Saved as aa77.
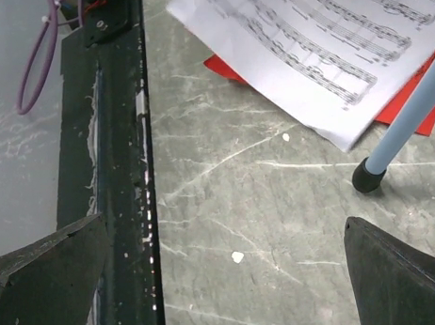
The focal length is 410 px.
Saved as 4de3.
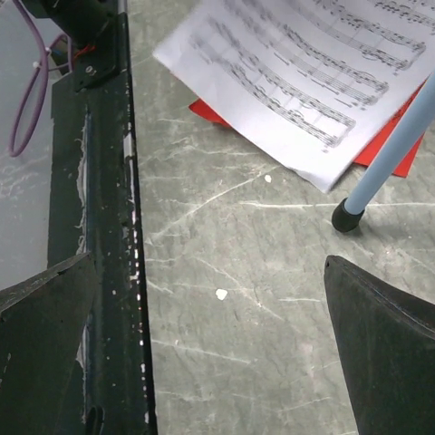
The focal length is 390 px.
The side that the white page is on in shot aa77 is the right.
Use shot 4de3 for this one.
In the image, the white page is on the right.
